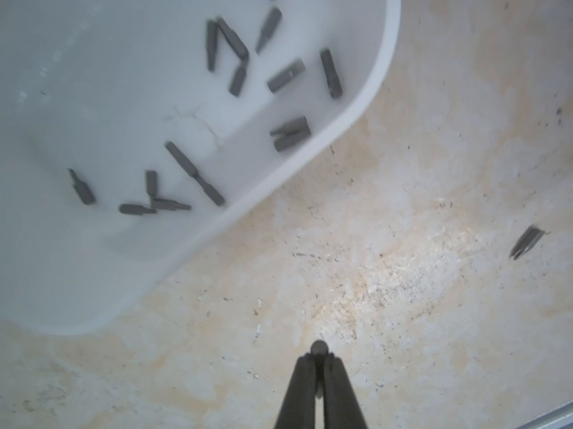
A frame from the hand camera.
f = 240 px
<question>Can you tell me whether the desktop at pixel (425, 297) or the storage box at pixel (369, 92) is closer to the camera?</question>
<answer>the storage box</answer>
<question>Tell me how far into the scene the spot at pixel (314, 171) sits, measured from the camera. In millimetres, please.</question>
<answer>160 millimetres</answer>
<question>Under 230 millimetres from the camera, the spot at pixel (418, 102)? Answer yes or no.</question>
<answer>yes</answer>
